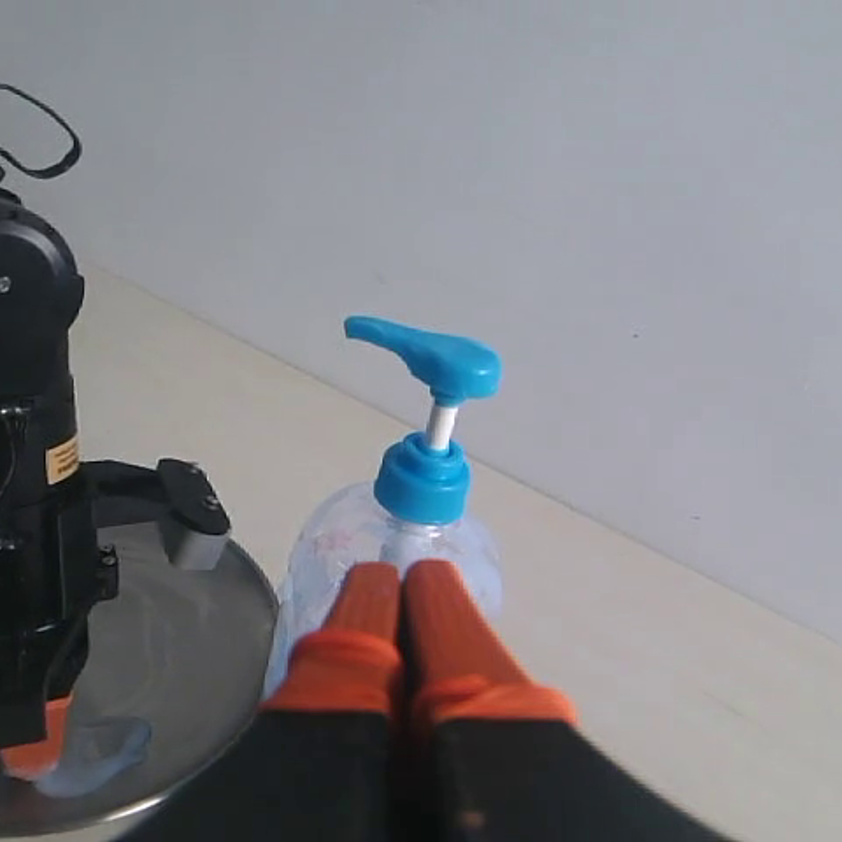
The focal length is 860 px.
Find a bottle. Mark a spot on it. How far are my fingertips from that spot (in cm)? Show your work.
Where the fingertips would meet: at (400, 629), depth ≈ 12.0 cm
Bottle: at (402, 518), depth ≈ 32.7 cm
Ahead = object depth - fingertip depth = 32.7 - 12.0 = 20.7 cm
Right of the fingertips ≈ 0.3 cm
Down from the fingertips ≈ 1.6 cm
Total distance = sqrt(ahead^2 + right^2 + down^2) = sqrt(20.7^2 + 0.3^2 + 1.6^2) = 20.8 cm
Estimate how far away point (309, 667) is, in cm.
8.8
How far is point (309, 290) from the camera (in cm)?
79.0
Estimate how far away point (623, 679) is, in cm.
56.2
